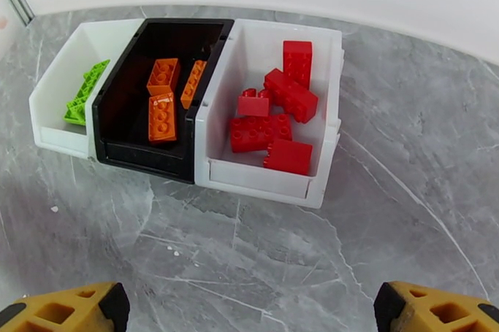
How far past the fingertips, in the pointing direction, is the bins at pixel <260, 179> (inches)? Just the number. 6.8
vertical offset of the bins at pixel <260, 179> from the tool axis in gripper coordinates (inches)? 2.5 down
